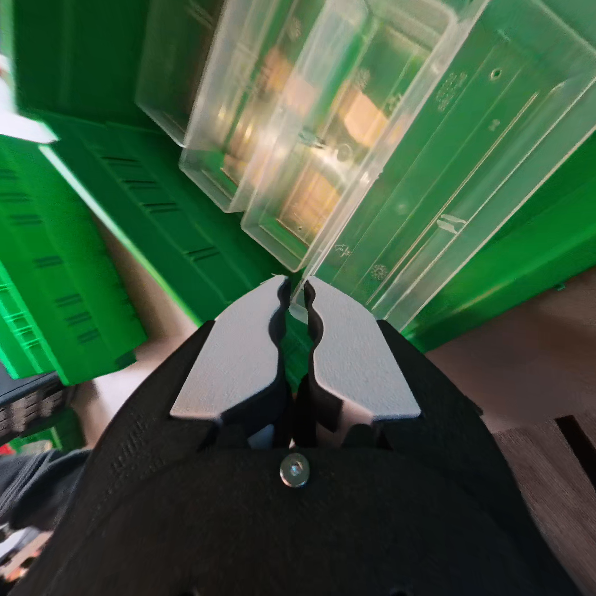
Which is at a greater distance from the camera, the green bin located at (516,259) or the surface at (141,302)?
surface at (141,302)
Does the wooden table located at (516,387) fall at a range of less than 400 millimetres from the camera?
Yes
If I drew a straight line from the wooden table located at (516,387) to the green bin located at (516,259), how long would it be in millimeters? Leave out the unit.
110
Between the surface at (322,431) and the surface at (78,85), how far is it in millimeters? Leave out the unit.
272
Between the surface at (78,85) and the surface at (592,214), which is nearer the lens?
surface at (592,214)
